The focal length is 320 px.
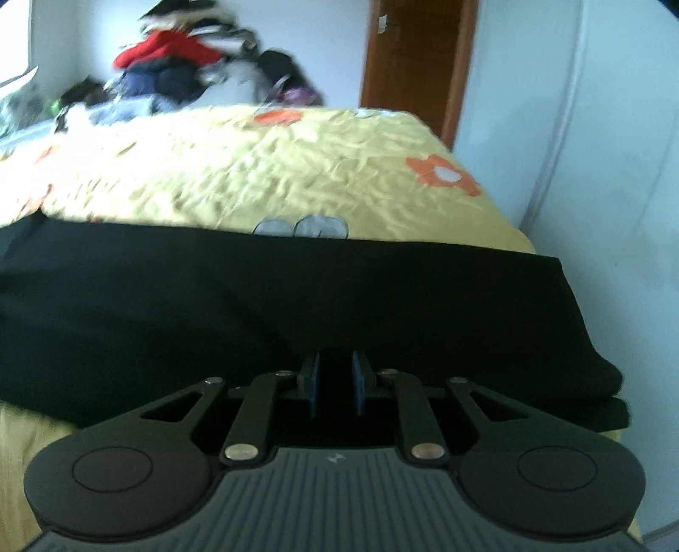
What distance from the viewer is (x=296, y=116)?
15.08 inches

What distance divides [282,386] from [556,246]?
27.40 inches

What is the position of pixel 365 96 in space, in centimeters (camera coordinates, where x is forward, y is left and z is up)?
(185.0, -16.9, 127.3)

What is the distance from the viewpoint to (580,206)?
1.603 feet

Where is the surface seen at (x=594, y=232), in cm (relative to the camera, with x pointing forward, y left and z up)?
(44.8, -48.0, 10.2)

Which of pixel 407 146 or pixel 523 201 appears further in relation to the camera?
pixel 523 201

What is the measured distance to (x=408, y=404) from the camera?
0.245ft

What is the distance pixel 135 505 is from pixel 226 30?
209.8 cm

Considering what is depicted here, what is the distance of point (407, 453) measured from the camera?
0.055 meters

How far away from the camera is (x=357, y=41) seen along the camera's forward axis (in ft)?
5.372

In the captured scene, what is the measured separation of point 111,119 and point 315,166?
92.1 centimetres

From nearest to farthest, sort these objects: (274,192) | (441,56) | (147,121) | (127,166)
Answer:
(274,192), (127,166), (147,121), (441,56)

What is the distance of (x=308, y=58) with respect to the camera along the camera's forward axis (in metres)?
1.709

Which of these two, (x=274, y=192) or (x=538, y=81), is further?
(x=538, y=81)

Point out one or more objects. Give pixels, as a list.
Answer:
- white wall (615,149)

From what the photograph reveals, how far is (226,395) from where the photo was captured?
0.081 m

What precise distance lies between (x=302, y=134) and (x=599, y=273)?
1.784ft

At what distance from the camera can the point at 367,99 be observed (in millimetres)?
1859
